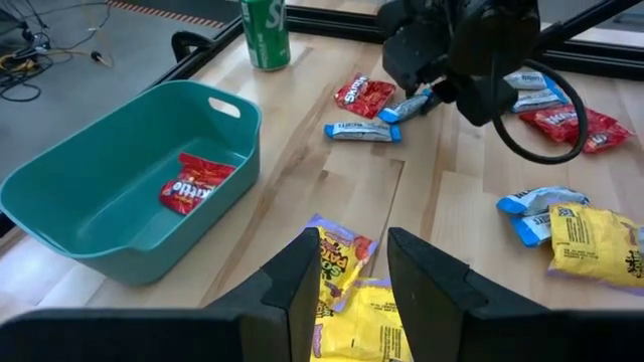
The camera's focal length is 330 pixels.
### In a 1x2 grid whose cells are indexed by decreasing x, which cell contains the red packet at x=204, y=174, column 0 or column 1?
Column 1.

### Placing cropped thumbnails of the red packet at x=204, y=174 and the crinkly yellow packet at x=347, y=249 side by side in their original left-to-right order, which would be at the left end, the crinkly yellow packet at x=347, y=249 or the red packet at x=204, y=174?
The red packet.

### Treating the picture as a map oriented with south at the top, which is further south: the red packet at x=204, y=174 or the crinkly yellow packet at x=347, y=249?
The red packet.

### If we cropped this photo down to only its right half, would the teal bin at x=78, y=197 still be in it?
No.

